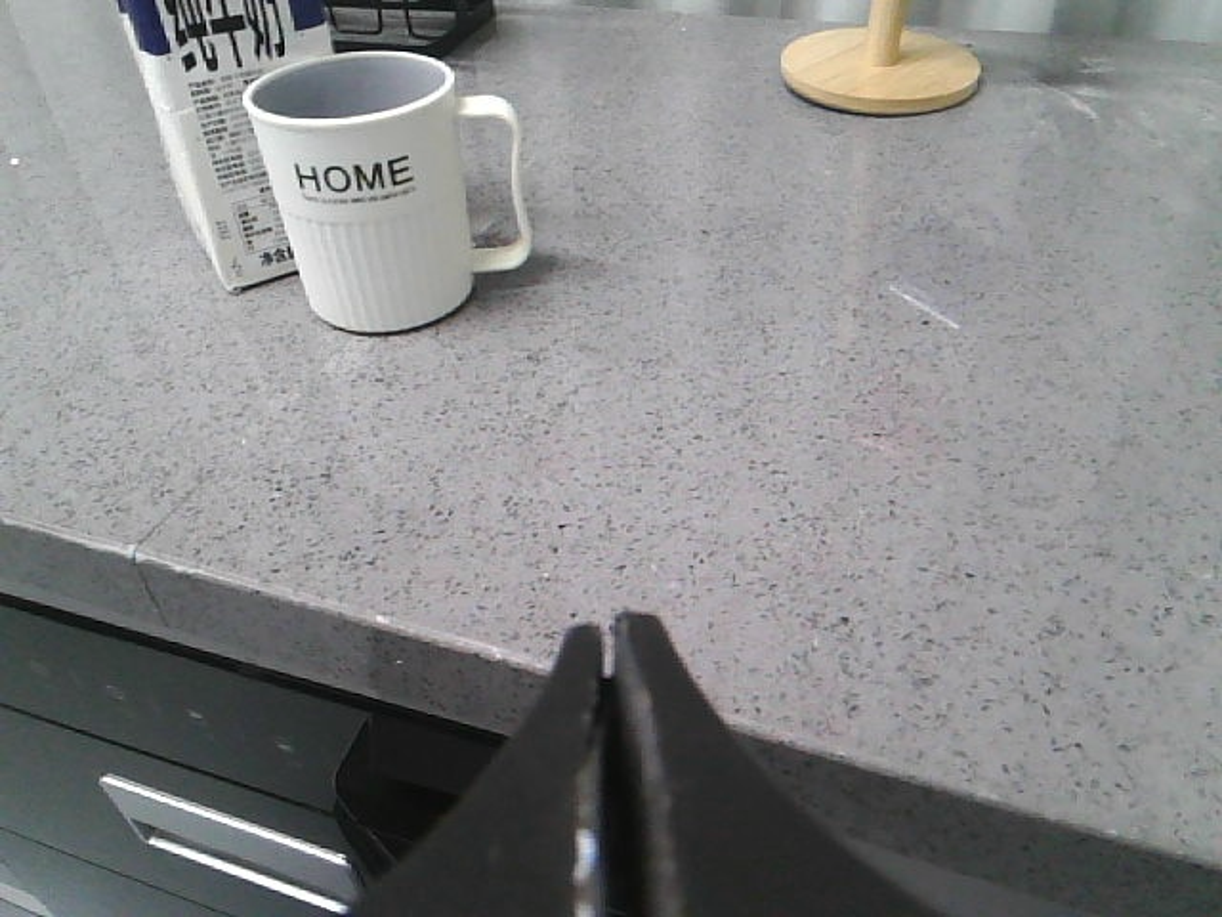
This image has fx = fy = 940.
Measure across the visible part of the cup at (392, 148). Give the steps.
Actual size ≈ 11.4 cm
Edge pixels: (360, 51), (446, 312)
Size in the image = √((446 − 360)² + (312 − 51)²) = 275 px
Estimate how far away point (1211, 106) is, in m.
0.572
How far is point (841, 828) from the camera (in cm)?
26.2
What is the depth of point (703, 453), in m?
0.342
